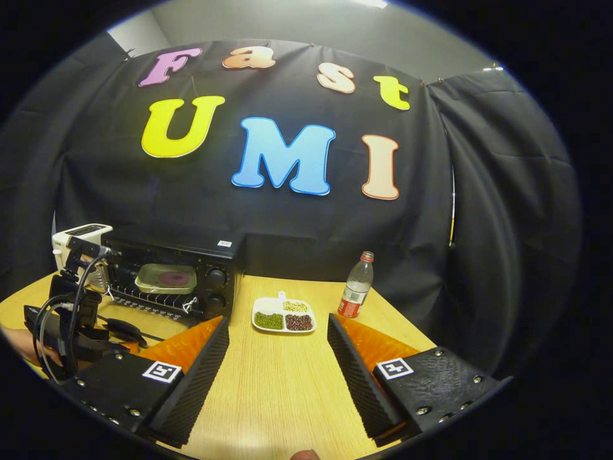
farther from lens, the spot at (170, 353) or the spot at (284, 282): the spot at (284, 282)
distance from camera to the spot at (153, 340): 26.0 centimetres
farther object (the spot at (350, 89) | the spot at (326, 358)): the spot at (350, 89)
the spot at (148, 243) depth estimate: 33.6 centimetres
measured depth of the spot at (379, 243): 78.0 centimetres
